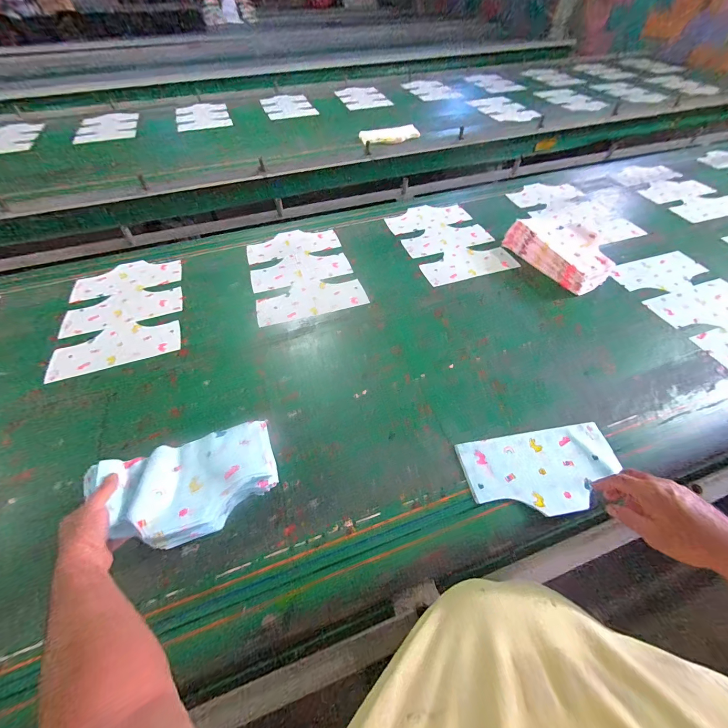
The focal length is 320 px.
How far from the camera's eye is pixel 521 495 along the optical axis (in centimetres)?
60.8

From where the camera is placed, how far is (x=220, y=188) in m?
1.714

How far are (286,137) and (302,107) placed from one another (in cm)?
31.1

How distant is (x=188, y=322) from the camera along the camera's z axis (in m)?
0.917

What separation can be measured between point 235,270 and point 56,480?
715mm

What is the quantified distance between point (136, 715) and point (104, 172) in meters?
2.472

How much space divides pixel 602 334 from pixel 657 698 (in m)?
0.867

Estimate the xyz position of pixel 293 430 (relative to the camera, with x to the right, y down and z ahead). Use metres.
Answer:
(-0.154, 0.145, 0.702)

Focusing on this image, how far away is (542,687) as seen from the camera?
9.99 inches

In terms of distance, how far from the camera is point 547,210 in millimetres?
1308

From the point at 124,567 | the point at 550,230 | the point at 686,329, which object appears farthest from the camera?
the point at 550,230

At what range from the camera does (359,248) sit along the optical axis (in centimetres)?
113.4

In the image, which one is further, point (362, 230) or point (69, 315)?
point (362, 230)

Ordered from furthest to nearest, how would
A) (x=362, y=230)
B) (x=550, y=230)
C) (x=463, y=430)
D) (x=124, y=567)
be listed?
(x=362, y=230)
(x=550, y=230)
(x=463, y=430)
(x=124, y=567)

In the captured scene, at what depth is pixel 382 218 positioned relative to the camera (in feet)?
4.123

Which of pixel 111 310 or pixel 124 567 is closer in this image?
pixel 124 567

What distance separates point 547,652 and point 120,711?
0.384 meters

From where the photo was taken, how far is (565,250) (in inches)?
39.04

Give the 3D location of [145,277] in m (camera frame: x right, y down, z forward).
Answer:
(-0.709, -0.280, 1.045)

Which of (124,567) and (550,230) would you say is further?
(550,230)

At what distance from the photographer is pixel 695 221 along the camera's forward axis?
1273mm

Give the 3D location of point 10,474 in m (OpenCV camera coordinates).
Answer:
(-0.734, 0.228, 0.669)

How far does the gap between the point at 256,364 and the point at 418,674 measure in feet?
2.205
